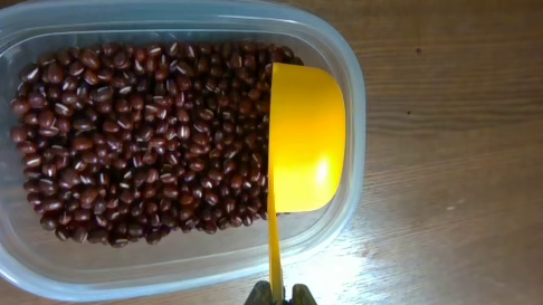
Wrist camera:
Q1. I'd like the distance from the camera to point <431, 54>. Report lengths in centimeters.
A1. 25.4

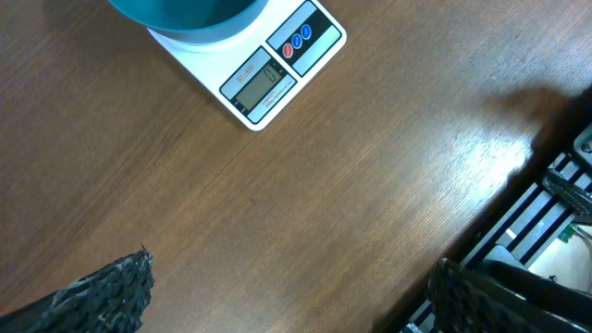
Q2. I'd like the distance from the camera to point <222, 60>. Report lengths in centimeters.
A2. 32.2

